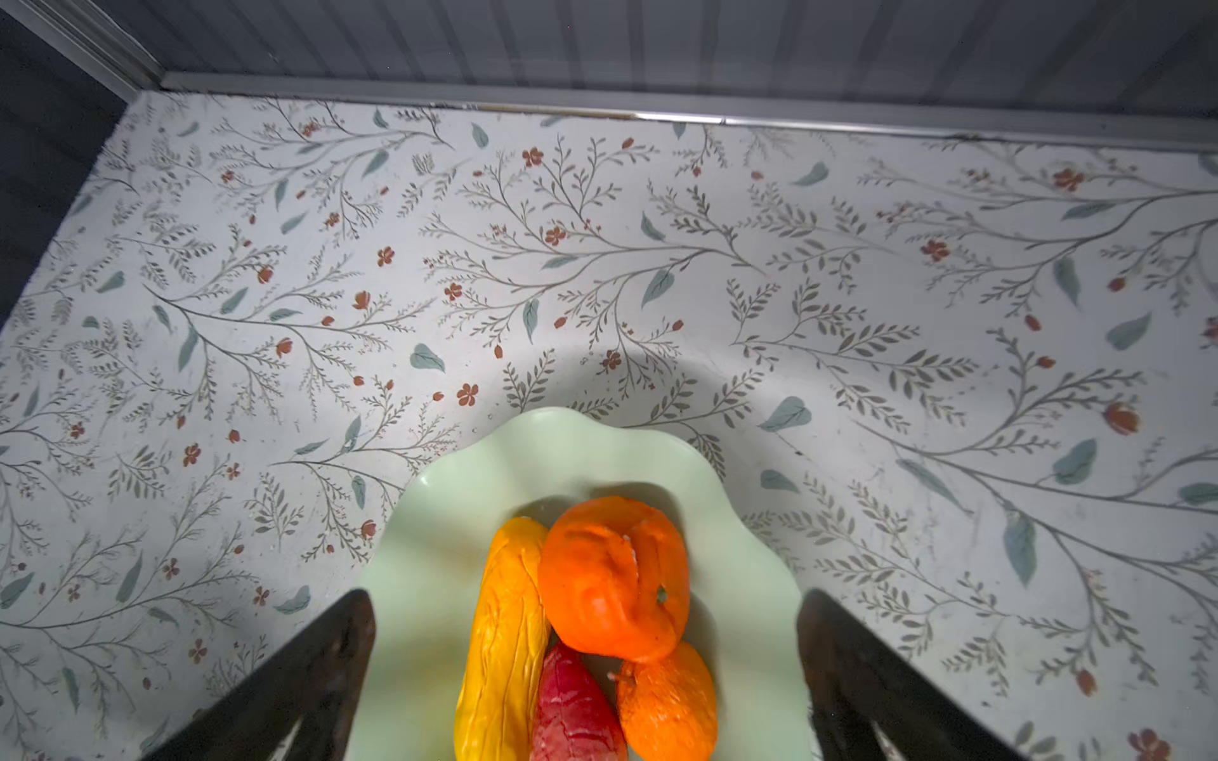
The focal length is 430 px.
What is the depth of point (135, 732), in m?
0.289
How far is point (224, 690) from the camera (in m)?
0.286
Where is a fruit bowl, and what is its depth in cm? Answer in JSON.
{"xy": [552, 461], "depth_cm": 23.1}
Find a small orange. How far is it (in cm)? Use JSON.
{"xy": [666, 690], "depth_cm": 19.7}
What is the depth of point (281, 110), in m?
0.430
